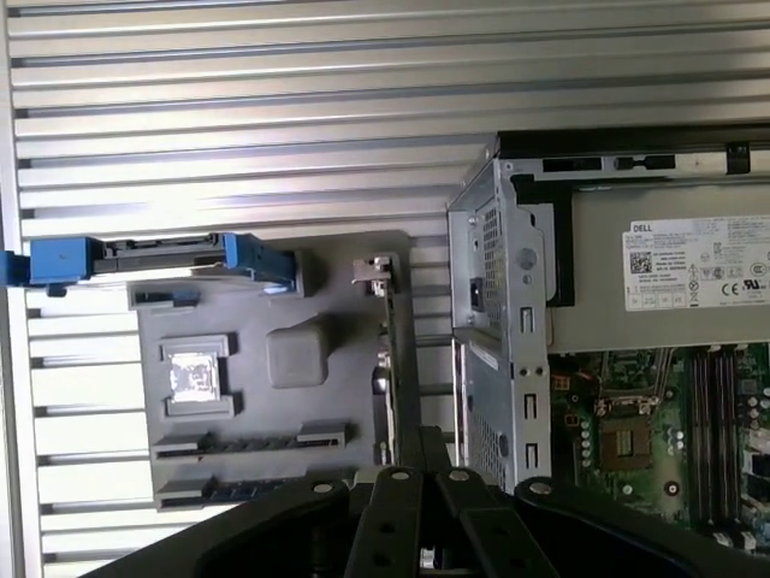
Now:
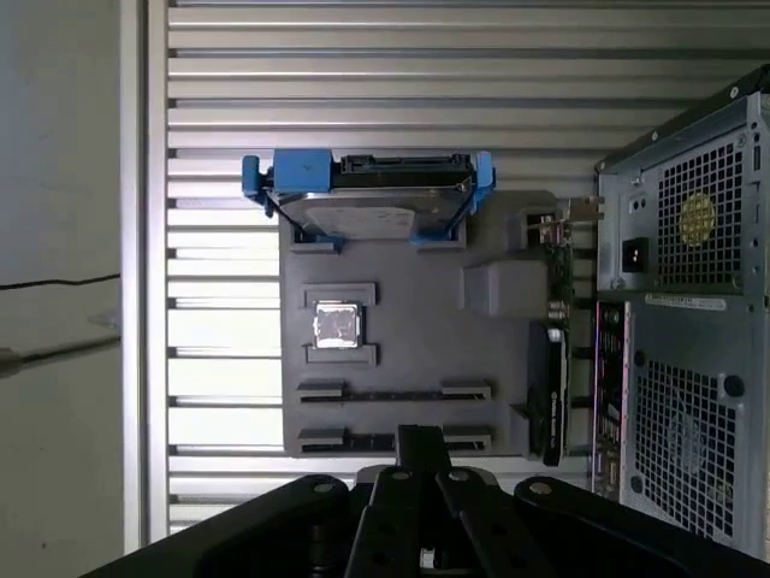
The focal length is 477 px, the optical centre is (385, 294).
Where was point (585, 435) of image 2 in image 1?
hidden
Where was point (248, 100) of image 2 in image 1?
[98, 158]
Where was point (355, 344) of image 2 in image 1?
[213, 396]
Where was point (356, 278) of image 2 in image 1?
[210, 330]
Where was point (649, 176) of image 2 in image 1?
[479, 217]
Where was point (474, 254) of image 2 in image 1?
[325, 300]
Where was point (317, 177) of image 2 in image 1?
[72, 266]
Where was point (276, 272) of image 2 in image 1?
[135, 327]
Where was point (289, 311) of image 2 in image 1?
[147, 365]
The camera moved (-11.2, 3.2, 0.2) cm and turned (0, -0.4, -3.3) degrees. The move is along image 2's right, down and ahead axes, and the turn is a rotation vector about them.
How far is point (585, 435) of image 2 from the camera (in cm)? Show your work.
Match in image 1: hidden, so can't triangulate
Depth by eye ≈ 38.0 cm
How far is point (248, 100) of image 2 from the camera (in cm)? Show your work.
Match in image 1: (98, 158)
Lens distortion: small
Without the rotation = (98, 158) rotated by (0, 0.4, 3.3) degrees = (111, 142)
Shift in x = 111 - 248 = -137 px
Pixels from centre = 111 - 385 = -274 px
Depth = (focal length · move right - pixels from centre · move ahead) / shift = (477 · (-11.2) - (-274) · 0.2) / (-137) = (-5342.4 - (-54.8)) / (-137) = -5287.6 / (-137) = 38.6 cm
